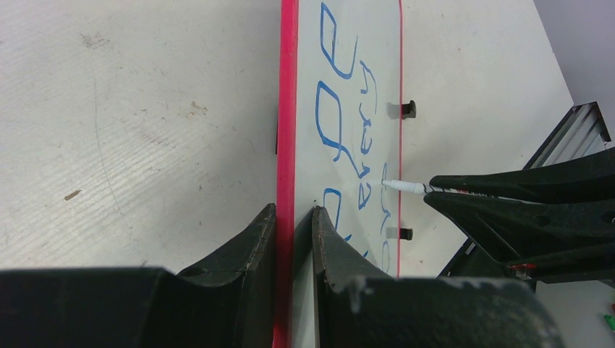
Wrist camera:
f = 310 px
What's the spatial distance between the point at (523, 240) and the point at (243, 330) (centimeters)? Around 23.7 centimetres
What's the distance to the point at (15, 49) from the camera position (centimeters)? Around 23.9 centimetres
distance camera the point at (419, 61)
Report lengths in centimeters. Around 41.9 centimetres
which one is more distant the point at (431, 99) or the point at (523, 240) The point at (431, 99)
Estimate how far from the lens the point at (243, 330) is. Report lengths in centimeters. Around 6.2 centimetres
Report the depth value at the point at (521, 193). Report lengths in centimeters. Around 22.6 centimetres
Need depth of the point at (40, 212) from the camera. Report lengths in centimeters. Around 24.4 centimetres
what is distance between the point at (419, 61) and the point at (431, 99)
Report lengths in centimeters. Around 5.3 centimetres
